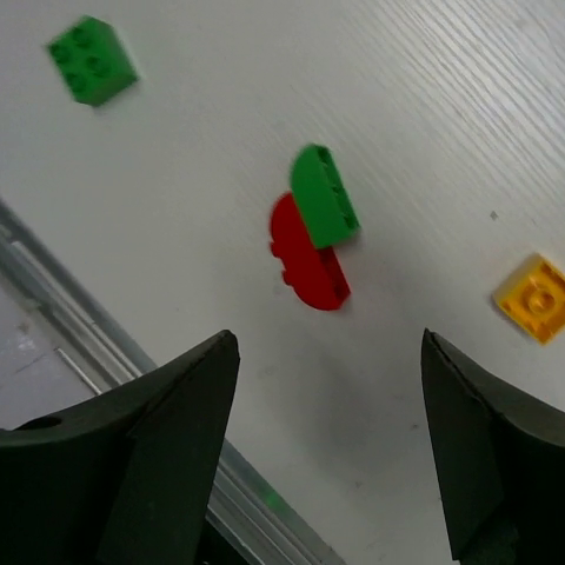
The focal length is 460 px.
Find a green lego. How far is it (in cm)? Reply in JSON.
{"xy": [93, 64], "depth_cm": 24.0}
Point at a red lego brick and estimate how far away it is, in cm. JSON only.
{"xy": [313, 271], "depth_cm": 23.2}
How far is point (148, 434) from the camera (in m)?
0.082
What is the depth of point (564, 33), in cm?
21.3
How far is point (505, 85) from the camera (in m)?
0.222
